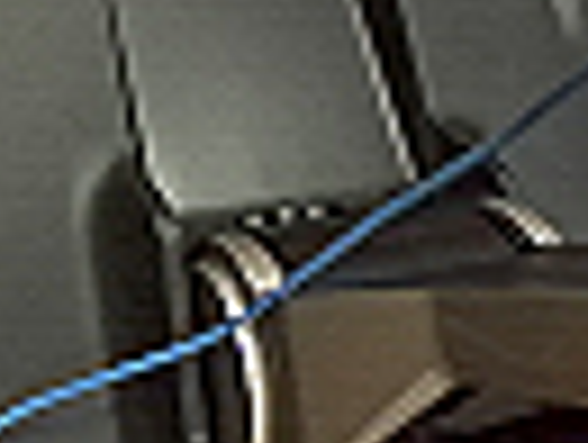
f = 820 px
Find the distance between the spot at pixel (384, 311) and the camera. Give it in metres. 0.321
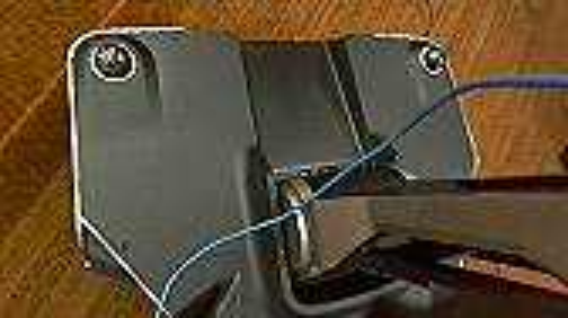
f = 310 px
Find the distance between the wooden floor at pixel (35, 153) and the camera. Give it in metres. 0.596
